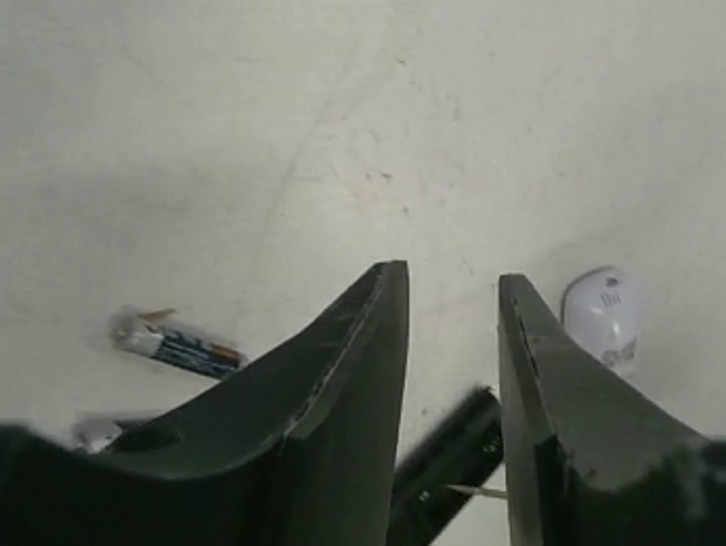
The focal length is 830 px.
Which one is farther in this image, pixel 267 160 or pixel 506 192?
pixel 506 192

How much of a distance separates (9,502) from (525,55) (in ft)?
1.003

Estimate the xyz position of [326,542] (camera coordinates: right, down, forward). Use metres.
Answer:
(-0.003, 0.025, 0.082)

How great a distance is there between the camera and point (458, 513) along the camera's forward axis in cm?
35.3

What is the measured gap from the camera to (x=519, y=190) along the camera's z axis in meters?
0.335

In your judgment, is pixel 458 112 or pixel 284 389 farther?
pixel 458 112

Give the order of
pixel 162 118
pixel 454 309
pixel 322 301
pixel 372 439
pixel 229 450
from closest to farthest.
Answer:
1. pixel 229 450
2. pixel 372 439
3. pixel 162 118
4. pixel 322 301
5. pixel 454 309

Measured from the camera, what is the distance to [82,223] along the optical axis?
0.747 feet

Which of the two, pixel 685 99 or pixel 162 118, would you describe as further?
pixel 685 99

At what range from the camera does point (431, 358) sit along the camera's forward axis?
329 millimetres

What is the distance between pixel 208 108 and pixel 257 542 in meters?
0.196

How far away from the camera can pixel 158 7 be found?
0.728 feet

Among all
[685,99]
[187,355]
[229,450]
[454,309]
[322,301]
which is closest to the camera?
[229,450]

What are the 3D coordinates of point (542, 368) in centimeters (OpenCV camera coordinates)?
(2.1, 1.1, 9.6)

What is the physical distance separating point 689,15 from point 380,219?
20.8 cm

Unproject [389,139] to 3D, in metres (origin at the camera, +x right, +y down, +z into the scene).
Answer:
(0.009, -0.046, 0.284)

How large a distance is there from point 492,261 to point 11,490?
1.011 ft

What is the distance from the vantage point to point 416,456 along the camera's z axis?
1.109 ft

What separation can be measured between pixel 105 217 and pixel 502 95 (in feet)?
0.514

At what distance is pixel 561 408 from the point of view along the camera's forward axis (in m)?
0.084

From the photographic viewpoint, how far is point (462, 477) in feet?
1.137

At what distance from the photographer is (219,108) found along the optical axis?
242 millimetres

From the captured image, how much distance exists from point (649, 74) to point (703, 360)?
0.657 ft
